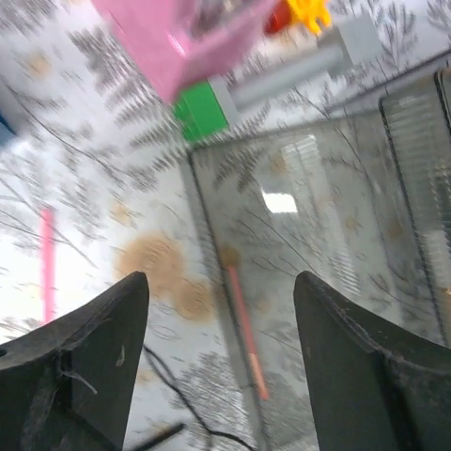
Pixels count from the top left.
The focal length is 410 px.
Estimate how far from the lens the pink pencil located at (48,260) is. Report lengths in centimeters.
Approximately 27.1 cm.
gripper aperture needed for the green block in centimeters?
It measures about 2.9 cm.
How far away does the green block sit from the point where this was shot in centimeters?
It's roughly 26.1 cm from the lens.
